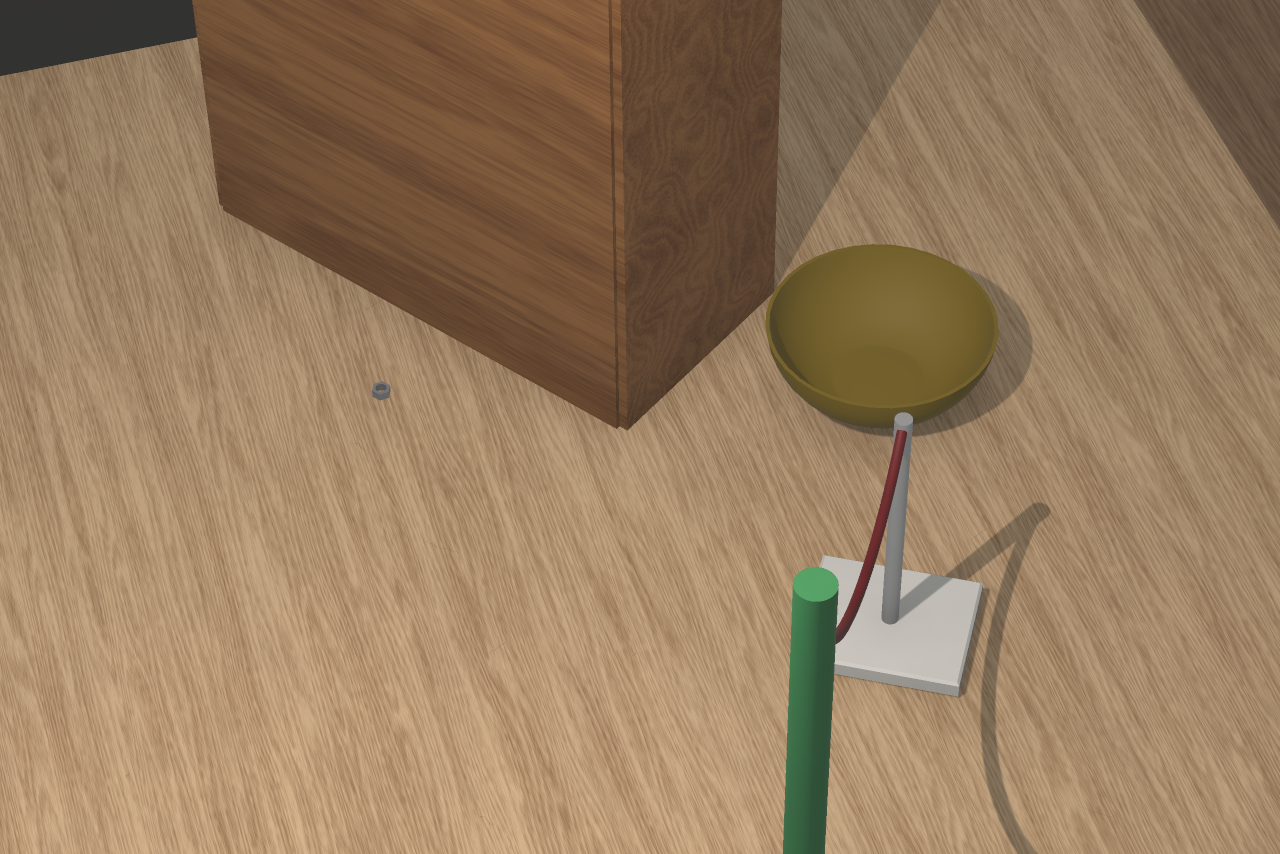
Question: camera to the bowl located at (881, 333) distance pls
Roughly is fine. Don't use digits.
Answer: Two hundred sixty-five centimetres.

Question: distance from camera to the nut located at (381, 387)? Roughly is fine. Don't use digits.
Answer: Two hundred sixty-two centimetres.

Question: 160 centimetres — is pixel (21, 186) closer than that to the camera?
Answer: No.

